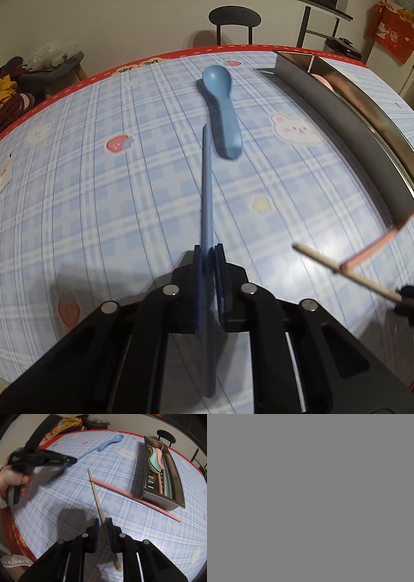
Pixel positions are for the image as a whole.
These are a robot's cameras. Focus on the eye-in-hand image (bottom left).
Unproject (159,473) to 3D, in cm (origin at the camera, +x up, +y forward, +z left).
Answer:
(7.0, 16.2, -14.8)

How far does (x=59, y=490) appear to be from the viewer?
16.9 cm

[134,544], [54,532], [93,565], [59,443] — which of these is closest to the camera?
[134,544]

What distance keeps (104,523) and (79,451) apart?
0.251m

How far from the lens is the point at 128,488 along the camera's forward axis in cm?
15.4

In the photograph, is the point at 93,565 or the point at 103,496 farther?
the point at 103,496

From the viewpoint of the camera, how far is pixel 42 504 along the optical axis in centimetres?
15.7

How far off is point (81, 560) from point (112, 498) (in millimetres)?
118

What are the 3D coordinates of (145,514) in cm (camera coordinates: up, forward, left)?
(-2.6, 12.9, -7.8)

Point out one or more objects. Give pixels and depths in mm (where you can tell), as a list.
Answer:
- beige wooden chopstick (95, 494): 154 mm
- steel utensil tray (179, 491)

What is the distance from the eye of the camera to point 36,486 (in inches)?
7.37

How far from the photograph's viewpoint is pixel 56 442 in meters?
0.338

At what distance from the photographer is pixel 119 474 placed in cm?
17.1

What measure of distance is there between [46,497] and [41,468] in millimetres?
164

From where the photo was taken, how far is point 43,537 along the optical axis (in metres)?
0.122

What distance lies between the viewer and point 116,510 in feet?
0.451

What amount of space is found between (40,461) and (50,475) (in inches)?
4.94

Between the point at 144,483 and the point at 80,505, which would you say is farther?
the point at 80,505
